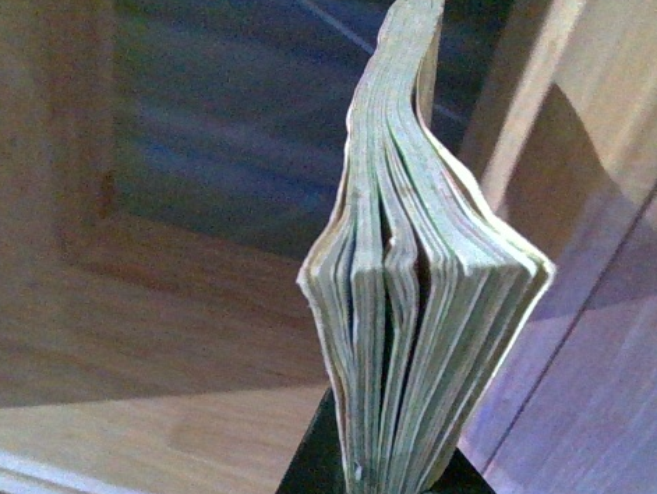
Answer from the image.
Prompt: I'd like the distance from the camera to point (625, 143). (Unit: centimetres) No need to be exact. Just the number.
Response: 18

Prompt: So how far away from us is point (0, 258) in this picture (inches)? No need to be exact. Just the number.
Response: 16

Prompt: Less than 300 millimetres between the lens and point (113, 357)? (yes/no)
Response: No.

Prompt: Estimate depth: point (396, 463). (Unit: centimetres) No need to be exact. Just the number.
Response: 7

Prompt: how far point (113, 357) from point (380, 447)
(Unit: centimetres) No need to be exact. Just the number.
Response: 38

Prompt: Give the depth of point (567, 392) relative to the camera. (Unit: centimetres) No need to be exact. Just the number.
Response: 23

